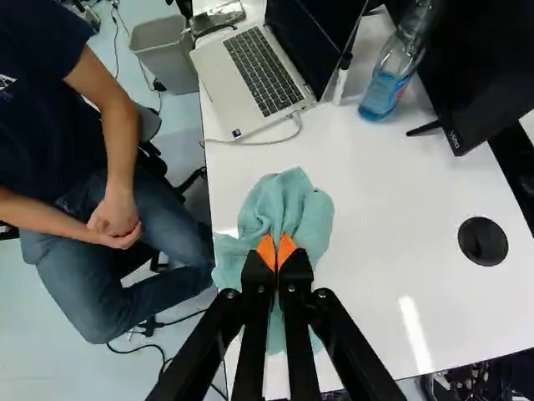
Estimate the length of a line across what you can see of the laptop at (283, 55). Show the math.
Physical span ≈ 35.0 cm
Edge pixels: (207, 90), (357, 23)
Span in the image = √((357 − 207)² + (90 − 23)²) = 164 px
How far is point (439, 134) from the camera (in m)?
0.423
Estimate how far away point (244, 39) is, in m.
0.526
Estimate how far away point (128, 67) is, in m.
1.659
